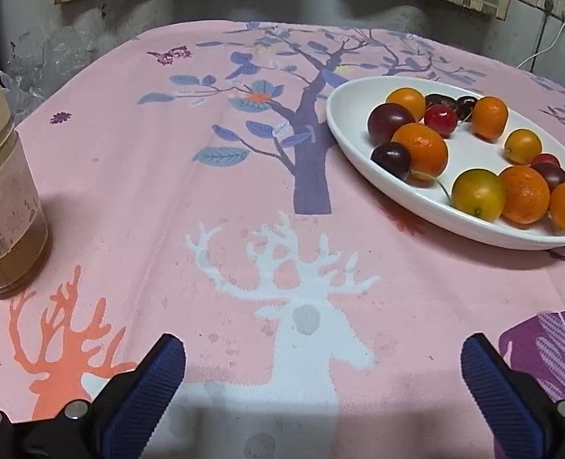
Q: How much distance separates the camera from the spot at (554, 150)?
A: About 267 millimeters.
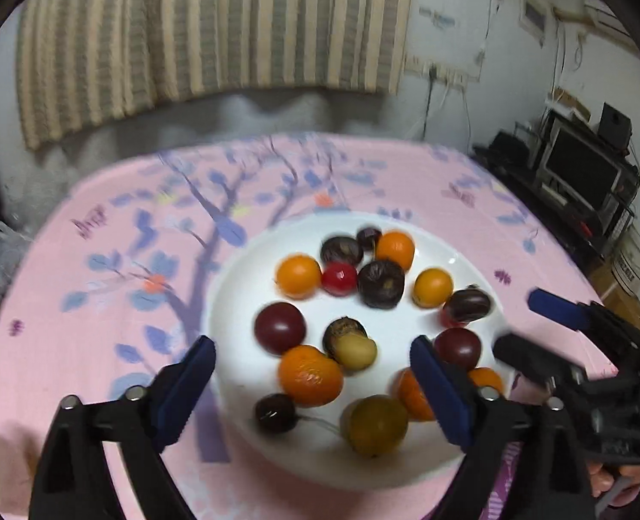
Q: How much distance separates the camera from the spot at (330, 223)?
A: About 278 millimeters.
